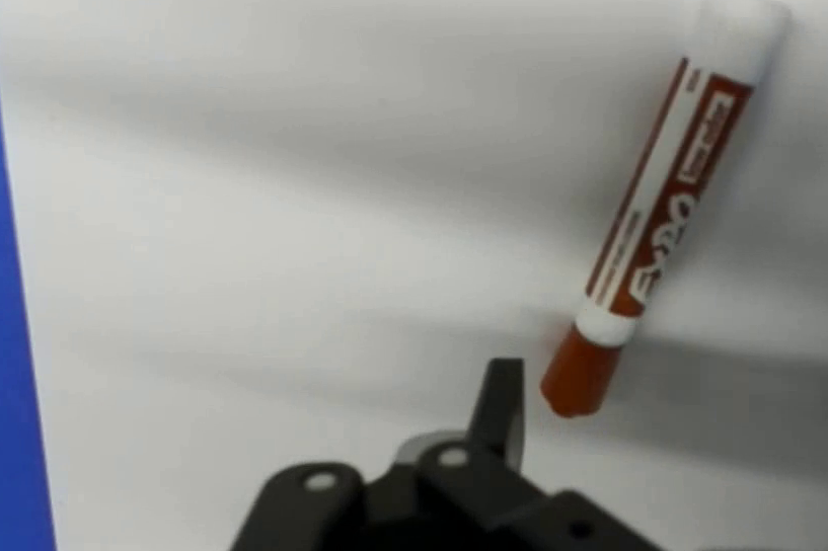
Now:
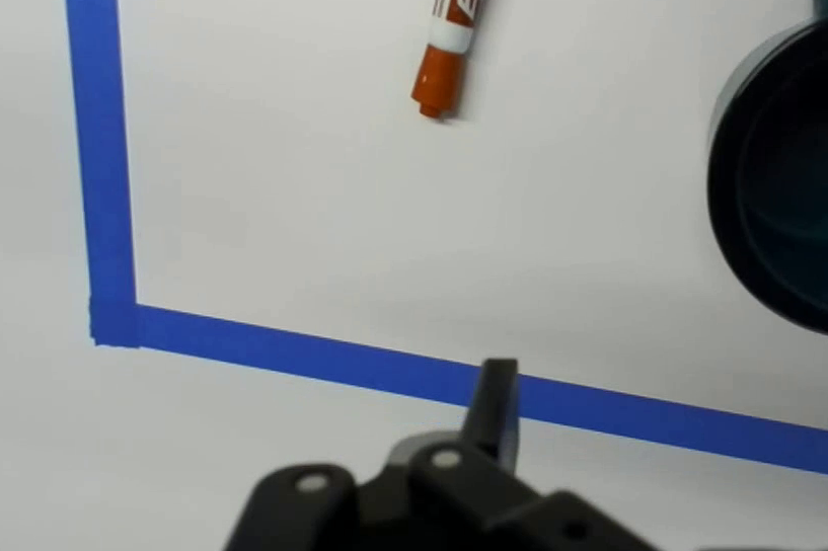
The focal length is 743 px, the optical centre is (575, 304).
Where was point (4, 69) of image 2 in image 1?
out of view
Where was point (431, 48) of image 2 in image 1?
[575, 335]
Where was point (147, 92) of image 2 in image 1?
[78, 338]
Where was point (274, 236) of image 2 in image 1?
hidden
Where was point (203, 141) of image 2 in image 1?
[175, 400]
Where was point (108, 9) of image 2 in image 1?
[3, 222]
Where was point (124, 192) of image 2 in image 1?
[37, 456]
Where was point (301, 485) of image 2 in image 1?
on the gripper
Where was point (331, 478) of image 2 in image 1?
on the gripper
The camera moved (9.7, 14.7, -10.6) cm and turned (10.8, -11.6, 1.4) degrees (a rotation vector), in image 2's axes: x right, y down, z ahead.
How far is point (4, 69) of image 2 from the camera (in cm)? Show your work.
Same point in image 1: out of view, so can't triangulate
Estimated depth ≈ 33.2 cm
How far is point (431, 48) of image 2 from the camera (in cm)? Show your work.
Same point in image 1: (575, 335)
Lens distortion: small
Corrected for the turn = (575, 335) rotated by (-10.8, 11.6, -1.4) degrees = (733, 479)
Shift in y = 479 - 48 = 431 px
Pixels from centre = 479 - 304 = 175 px
Depth = (focal length * move down - pixels from centre * move ahead) / shift = (743 * 14.7 - 175 * (-10.6)) / 431 = (10922.1 - (-1855)) / 431 = 12777.1 / 431 = 29.6 cm
